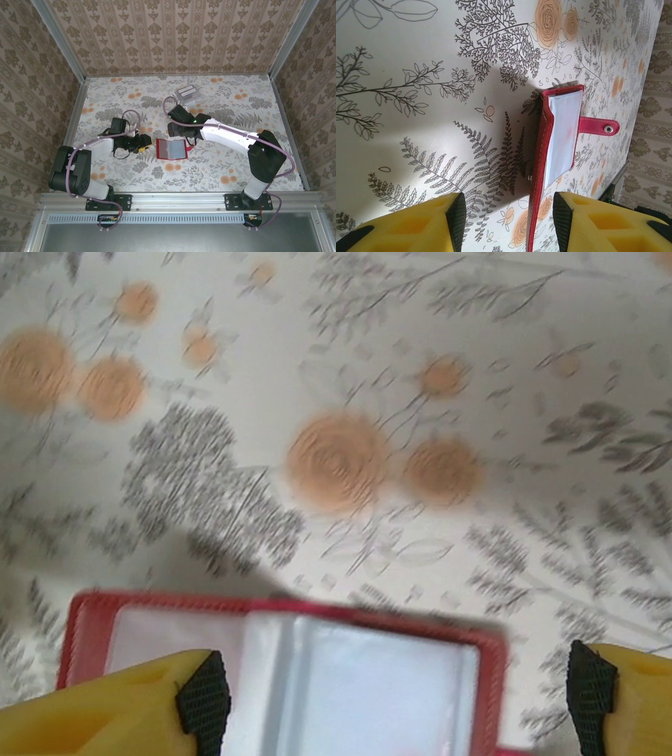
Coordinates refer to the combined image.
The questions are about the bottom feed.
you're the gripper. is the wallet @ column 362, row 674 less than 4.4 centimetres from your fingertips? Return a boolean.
False
